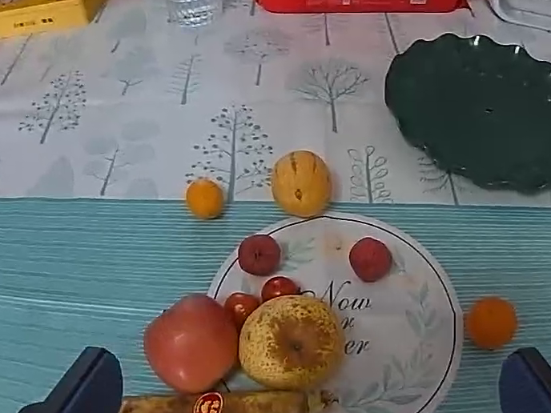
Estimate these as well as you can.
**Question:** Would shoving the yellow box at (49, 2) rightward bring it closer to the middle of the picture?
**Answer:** Yes.

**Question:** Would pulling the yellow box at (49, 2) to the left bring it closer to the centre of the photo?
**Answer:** No.

